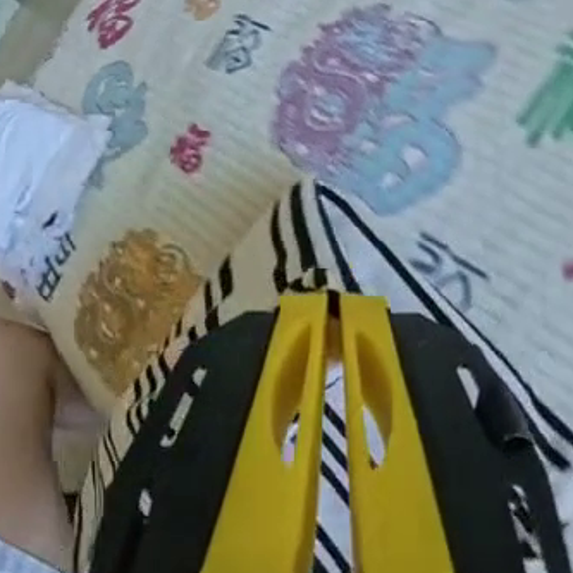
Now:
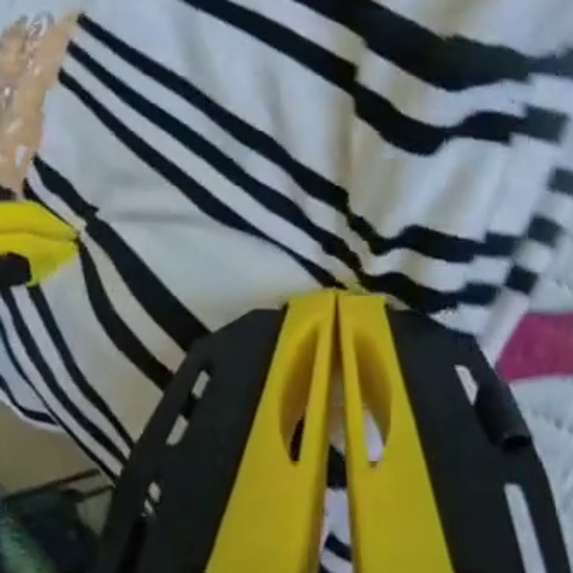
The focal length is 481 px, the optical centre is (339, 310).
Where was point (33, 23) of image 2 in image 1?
[167, 249]
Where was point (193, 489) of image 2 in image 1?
on the gripper
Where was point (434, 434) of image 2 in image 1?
on the gripper
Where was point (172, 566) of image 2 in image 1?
on the gripper
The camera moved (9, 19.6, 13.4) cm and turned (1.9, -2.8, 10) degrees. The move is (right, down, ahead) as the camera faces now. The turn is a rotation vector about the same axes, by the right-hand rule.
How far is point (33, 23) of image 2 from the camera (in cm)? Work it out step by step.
Same point in image 1: (167, 249)
Lens distortion: too large to triangulate
Depth ≈ 27.7 cm
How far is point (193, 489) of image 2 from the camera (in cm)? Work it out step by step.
Same point in image 1: it moves with the camera, so can't triangulate
Depth ≈ 7.2 cm
